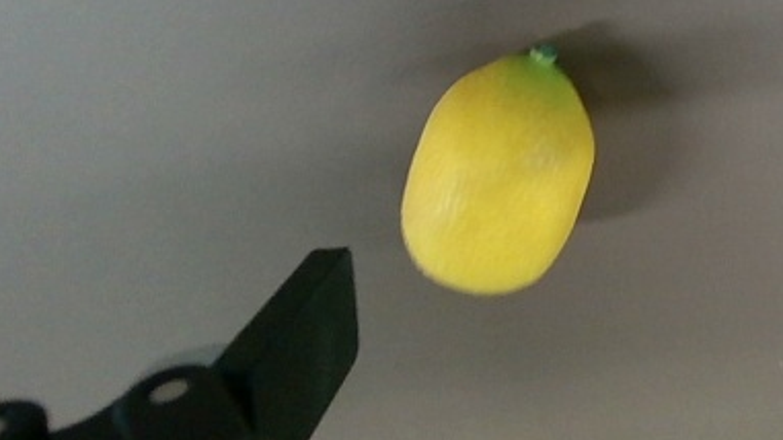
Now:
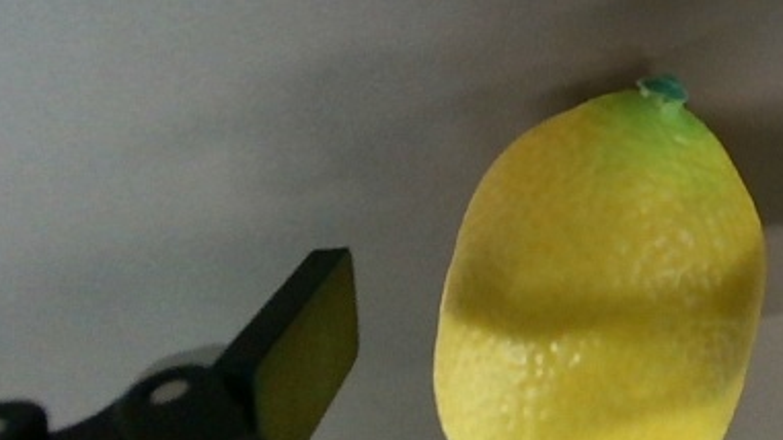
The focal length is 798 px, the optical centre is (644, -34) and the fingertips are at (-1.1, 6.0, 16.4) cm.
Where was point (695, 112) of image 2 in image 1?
[563, 65]
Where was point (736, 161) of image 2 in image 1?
[588, 106]
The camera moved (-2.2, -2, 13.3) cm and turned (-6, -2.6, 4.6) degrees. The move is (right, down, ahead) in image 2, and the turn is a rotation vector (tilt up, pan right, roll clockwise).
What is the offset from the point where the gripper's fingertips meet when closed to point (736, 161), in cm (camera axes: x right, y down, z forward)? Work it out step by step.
Match in image 1: (588, 106)
Lens distortion: small
With the camera's turn undone = (588, 106) rotated by (6, 2.6, -4.6) degrees = (633, 24)
Parallax in y = 24 - 161 = -137 px
Pixels from centre = 24 - (-34) = 58 px
Depth = (focal length × move down - pixels from centre × move ahead) / parallax = (798 × (-2) - 58 × 13.3) / (-137) = (-1596 - 771.4) / (-137) = -2367.4 / (-137) = 17.3 cm
Right of the camera = (x - centre x) × depth / focal length = (736 - 644) × 17.3 / 798 = 2.0 cm
Down from the camera = (y - centre y) × depth / focal length = (161 - (-34)) × 17.3 / 798 = 4.2 cm
Offset = (right, down, depth) - fingertips = (2.0, 4.2, 17.3) - (-1.1, 6.0, 16.4) = (3.1, -1.8, 0.9) cm
Is that point where the fingertips would close? maybe
